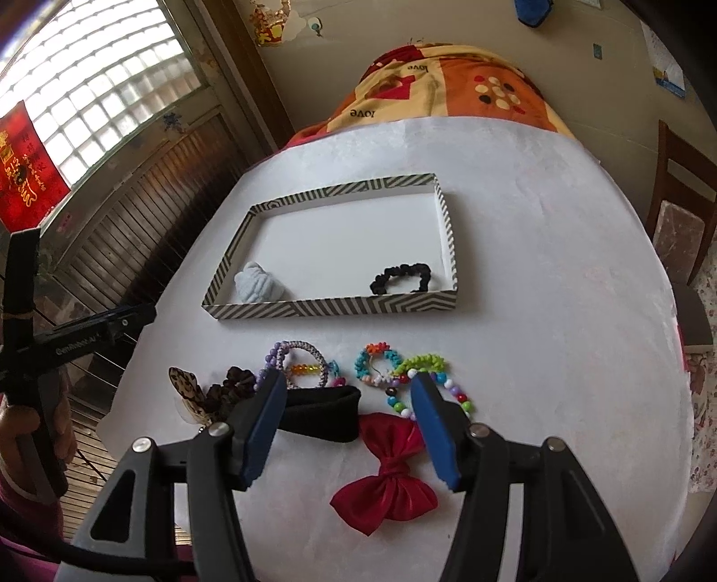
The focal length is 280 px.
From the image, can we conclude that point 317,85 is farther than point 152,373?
Yes

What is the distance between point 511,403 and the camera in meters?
0.209

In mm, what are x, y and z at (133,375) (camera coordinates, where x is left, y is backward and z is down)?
(380, -370, 124)

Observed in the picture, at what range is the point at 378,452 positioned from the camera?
207 mm

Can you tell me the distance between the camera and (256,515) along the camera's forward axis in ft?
0.682

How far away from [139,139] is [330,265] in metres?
0.551

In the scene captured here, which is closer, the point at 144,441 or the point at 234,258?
the point at 144,441

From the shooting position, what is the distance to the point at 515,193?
344mm

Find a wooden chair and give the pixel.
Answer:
(681, 211)

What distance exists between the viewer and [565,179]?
1.035 ft

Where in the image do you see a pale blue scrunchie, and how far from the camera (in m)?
(260, 282), 0.329 m

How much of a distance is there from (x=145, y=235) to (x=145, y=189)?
11.0 cm

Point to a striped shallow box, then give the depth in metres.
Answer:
[332, 309], 0.305 metres

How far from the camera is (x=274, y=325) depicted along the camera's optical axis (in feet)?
1.105

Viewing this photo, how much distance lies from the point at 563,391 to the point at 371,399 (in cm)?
19.5

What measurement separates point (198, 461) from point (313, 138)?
61.3cm

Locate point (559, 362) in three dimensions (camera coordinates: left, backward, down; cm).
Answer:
(-21.3, -21.0, 5.7)

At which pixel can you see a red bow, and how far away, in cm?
(388, 475), 19.2 cm

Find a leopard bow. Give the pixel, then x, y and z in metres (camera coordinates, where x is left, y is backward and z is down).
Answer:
[211, 396], at (0.159, -0.283, 0.107)

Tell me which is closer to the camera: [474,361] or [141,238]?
[474,361]

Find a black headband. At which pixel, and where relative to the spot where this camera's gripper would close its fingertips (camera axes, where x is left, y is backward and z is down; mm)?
(321, 414), offset (22, -87, 55)

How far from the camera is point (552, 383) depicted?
0.203 metres

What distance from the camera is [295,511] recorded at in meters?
0.205
